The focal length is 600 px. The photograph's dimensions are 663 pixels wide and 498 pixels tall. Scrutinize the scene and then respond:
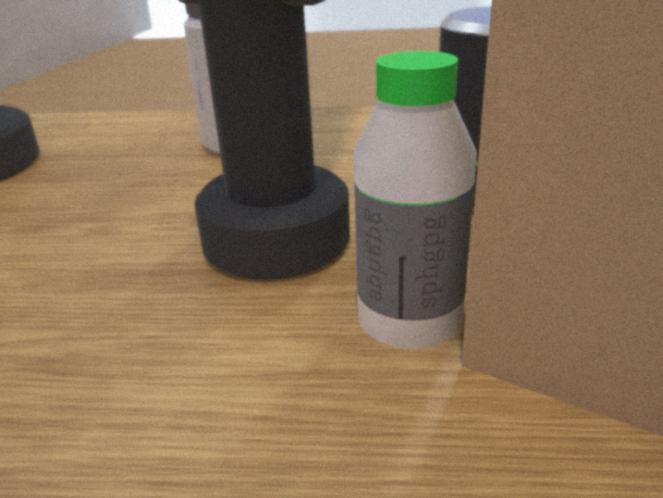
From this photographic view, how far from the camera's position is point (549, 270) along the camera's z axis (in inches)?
8.10

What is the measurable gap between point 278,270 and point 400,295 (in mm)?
81

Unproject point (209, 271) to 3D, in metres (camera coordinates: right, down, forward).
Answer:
(-0.066, 0.012, 0.320)

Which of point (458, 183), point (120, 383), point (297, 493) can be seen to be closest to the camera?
point (297, 493)

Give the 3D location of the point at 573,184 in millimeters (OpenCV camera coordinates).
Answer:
(76, -20, 188)

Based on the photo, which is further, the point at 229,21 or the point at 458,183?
the point at 229,21

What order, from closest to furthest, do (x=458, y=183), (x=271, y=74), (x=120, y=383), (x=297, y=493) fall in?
(x=297, y=493), (x=458, y=183), (x=120, y=383), (x=271, y=74)

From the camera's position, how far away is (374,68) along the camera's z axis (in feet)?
11.597

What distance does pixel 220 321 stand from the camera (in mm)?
281

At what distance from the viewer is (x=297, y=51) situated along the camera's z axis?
0.277m

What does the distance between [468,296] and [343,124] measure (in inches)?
12.90

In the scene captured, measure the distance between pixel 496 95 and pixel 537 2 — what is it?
0.096 ft

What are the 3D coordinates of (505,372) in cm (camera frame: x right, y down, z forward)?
(6.9, 4.9, 23.5)

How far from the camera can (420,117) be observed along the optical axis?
0.216m

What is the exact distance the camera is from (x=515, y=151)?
7.61 inches

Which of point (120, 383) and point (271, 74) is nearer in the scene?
point (120, 383)

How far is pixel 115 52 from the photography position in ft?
14.111

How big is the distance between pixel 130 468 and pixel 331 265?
14.9cm

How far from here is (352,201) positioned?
38.9 cm

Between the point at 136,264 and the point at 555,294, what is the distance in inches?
8.79

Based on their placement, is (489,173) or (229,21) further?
(229,21)

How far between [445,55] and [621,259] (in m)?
0.098

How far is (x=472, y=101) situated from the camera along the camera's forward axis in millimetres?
331
